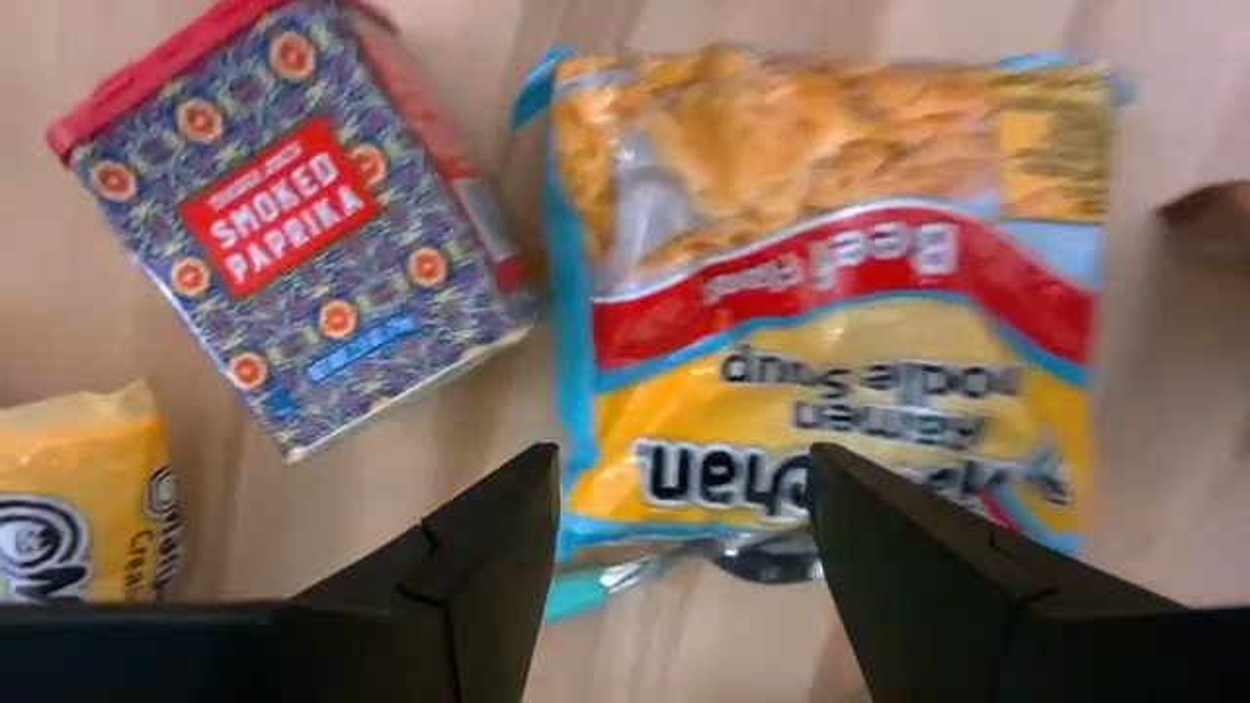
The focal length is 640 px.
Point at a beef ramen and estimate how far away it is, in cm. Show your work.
Position in the image: (821, 311)
Endpoints: (554, 296), (1095, 298)
Size in pixels = √((1095 − 554)² + (298 − 296)²) = 541 px
Real size ≈ 11.1 cm
Depth = focal length × real size / size in pixels = 640 × 11.1 / 541 = 13.1 cm
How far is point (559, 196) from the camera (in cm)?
13.6
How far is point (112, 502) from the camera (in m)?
0.150
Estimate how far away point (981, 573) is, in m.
0.063
